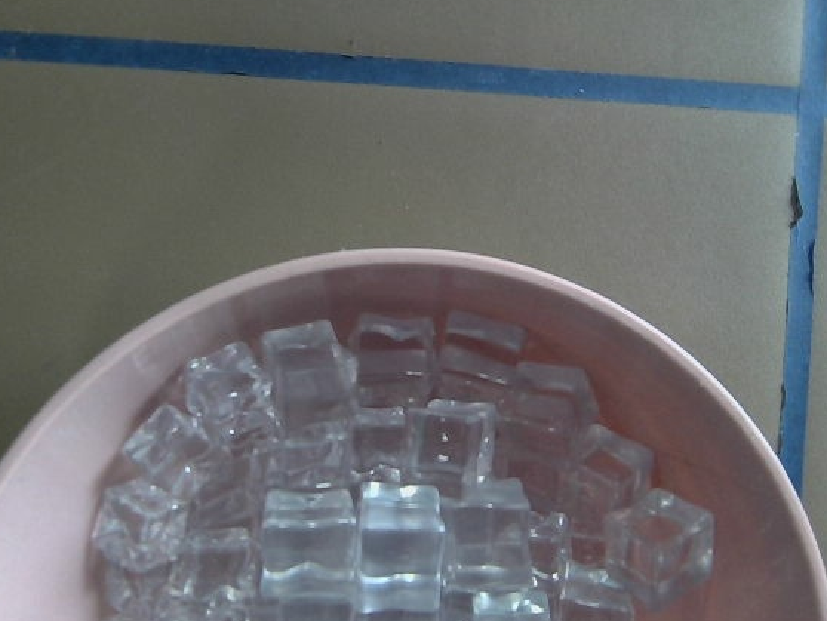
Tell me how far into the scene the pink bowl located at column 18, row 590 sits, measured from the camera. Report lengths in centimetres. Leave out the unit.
16.6

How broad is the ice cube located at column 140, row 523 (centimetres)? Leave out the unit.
2.4

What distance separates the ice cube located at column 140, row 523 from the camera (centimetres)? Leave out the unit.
19.4

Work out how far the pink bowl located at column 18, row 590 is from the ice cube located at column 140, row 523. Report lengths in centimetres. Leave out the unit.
3.4

